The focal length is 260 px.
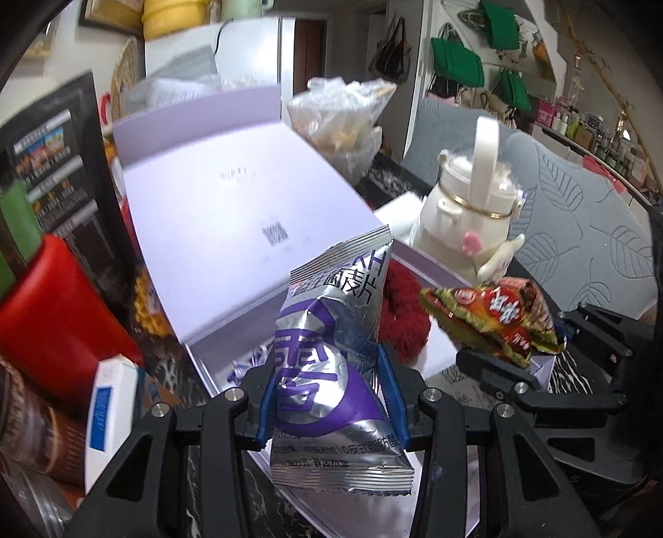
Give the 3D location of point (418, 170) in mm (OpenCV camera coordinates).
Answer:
(302, -378, 779)

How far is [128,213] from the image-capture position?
0.672ft

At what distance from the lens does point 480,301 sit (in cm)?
11.5

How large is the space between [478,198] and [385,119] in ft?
7.563

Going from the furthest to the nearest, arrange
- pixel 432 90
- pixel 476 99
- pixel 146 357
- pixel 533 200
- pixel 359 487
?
pixel 476 99 → pixel 432 90 → pixel 533 200 → pixel 146 357 → pixel 359 487

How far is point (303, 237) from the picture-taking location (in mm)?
221

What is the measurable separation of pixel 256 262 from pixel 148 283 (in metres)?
0.118

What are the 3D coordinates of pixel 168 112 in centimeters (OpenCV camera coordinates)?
(-17.8, -18.5, 19.2)

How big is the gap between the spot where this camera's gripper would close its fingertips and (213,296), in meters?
0.100

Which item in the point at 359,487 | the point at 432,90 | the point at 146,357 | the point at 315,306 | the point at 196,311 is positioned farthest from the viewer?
the point at 432,90

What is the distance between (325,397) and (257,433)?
0.082ft

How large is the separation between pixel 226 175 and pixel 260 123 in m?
0.114

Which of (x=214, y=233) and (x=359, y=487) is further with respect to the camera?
(x=214, y=233)

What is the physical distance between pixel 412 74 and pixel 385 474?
83.36 inches

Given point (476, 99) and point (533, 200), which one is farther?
point (476, 99)

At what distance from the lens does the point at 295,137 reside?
11.23 inches

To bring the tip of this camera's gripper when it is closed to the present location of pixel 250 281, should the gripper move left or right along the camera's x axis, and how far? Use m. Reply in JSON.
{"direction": "left", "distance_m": 0.061}

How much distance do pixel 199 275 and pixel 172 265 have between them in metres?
0.026

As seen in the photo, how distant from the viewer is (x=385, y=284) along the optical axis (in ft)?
0.723

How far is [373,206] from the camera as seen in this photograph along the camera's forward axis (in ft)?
1.370

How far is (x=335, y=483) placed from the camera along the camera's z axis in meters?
0.065

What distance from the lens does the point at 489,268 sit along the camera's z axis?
0.637 feet

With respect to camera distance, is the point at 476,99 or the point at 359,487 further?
the point at 476,99

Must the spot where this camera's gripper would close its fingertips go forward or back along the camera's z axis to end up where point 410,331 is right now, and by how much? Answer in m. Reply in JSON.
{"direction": "forward", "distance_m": 0.058}

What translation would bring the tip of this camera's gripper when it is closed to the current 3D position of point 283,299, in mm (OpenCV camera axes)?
(-37, -19, 71)

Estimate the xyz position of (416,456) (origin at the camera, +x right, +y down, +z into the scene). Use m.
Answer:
(0.056, 0.115, 0.130)

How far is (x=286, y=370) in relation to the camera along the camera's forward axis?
0.274 ft
